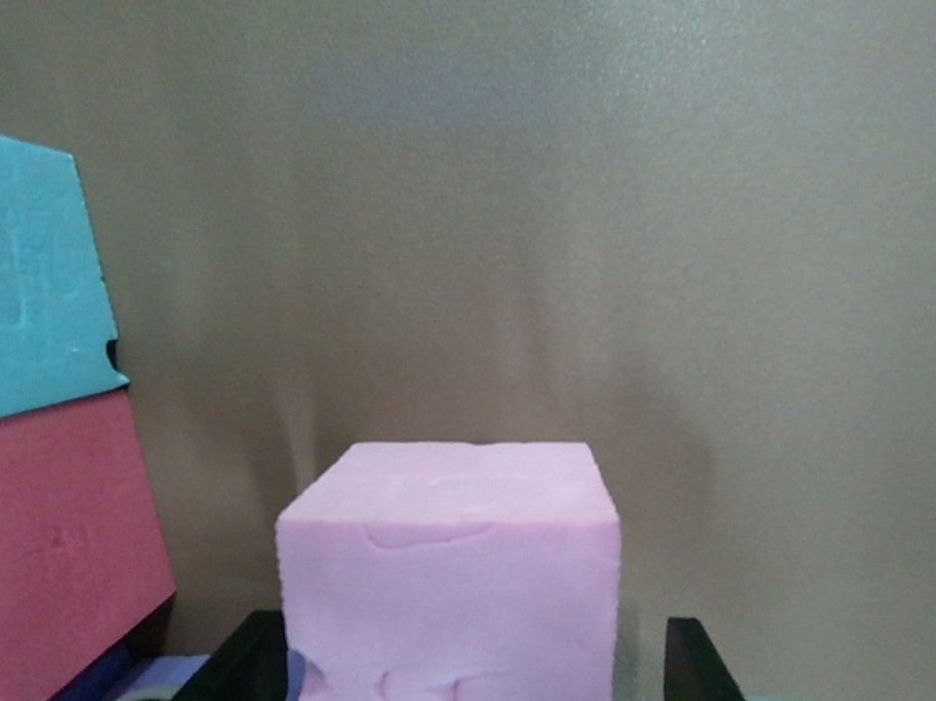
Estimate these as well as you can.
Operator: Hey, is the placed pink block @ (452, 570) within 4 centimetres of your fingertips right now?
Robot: No
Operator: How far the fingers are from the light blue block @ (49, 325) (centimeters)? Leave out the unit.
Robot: 12.7
